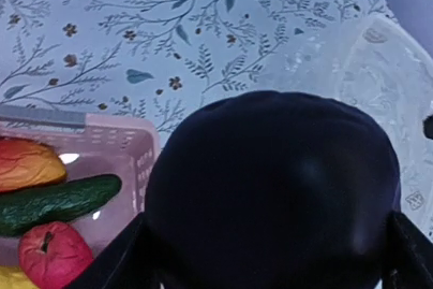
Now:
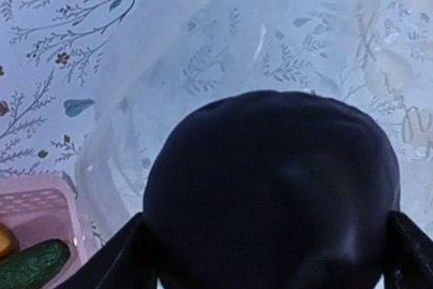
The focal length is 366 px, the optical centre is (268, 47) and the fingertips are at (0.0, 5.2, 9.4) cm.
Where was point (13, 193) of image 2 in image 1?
[104, 127]
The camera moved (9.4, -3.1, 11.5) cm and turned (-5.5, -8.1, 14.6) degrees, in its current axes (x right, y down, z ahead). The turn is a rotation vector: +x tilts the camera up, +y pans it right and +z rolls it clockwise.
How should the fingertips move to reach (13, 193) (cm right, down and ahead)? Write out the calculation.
In image 1: (104, 127)
Lens distortion: too large to triangulate
Depth by eye ≈ 19.1 cm
Right of the camera ≈ -17.2 cm
Down from the camera ≈ 9.8 cm
From the fingertips = (right, down, depth) - fingertips = (-17.2, 9.8, 19.1) - (0.0, 5.2, 9.4) = (-17.2, 4.6, 9.7) cm
If I closed now, would that point be between the fingertips? no
